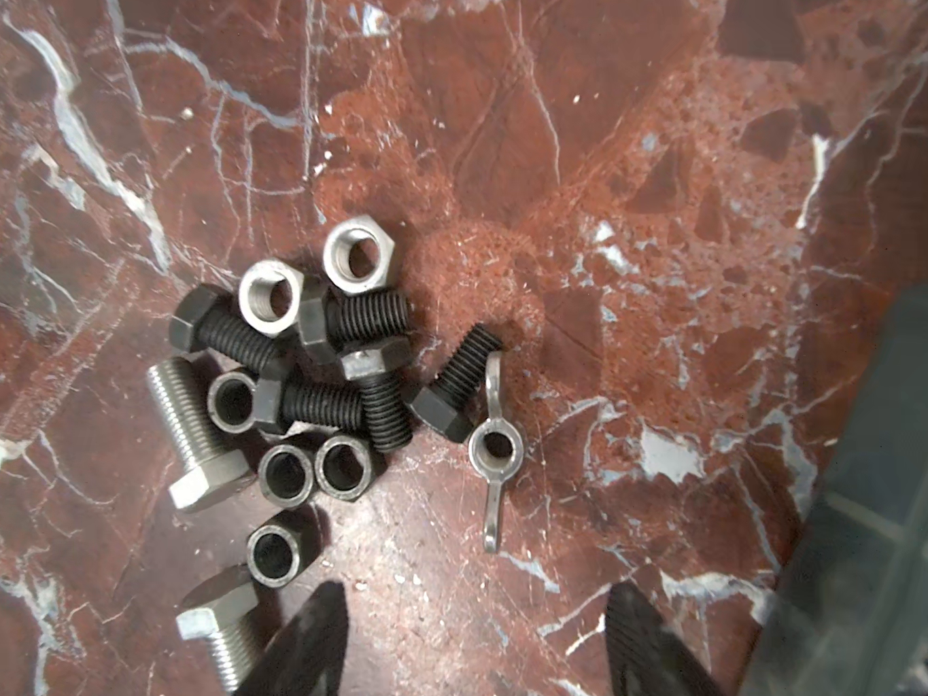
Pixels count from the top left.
To grab the large silver screw located at (217, 607) from the side while staying clear of the silver nut located at (358, 231), approach from its left or right side, camera's view?
Answer: left
Looking through the camera, which side of the silver nut located at (358, 231) does the large silver screw located at (217, 607) not sit on, left or right?
Answer: right
